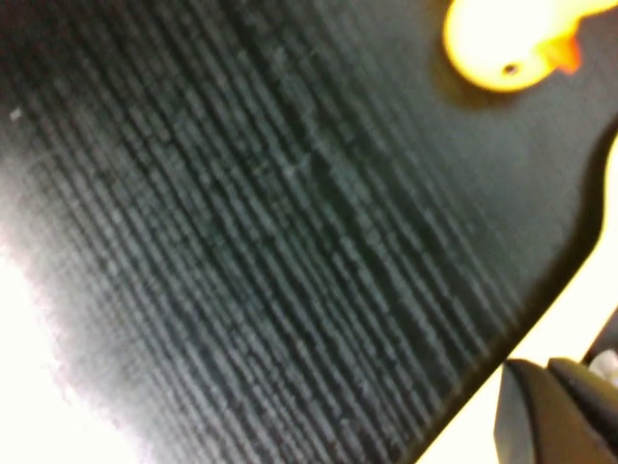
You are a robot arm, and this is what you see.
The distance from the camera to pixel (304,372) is 16.9 cm.
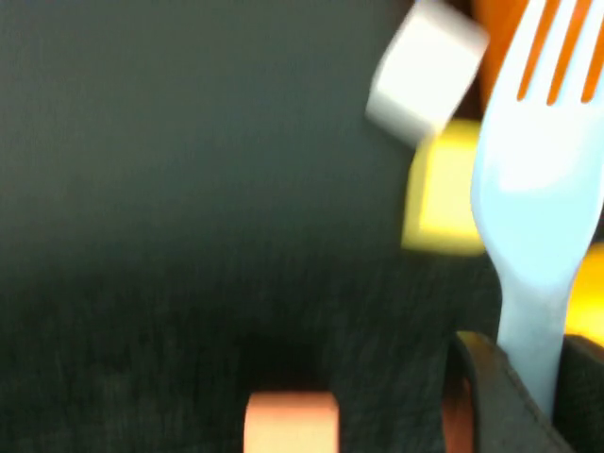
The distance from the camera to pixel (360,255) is 28.6 cm.
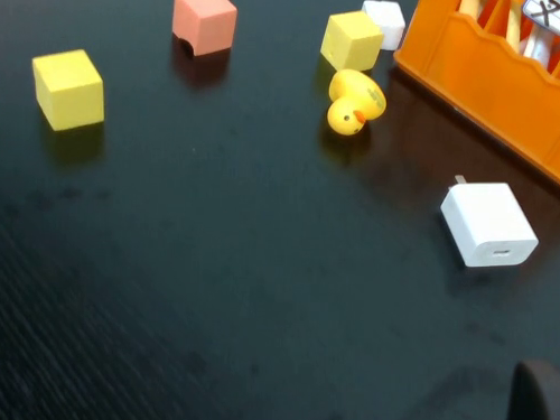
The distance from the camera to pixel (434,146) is 54.8 cm.
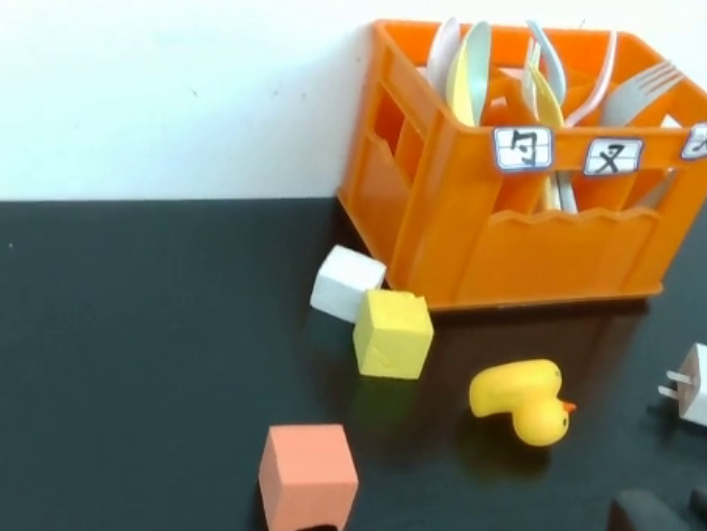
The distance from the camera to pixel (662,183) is 61.3 cm.
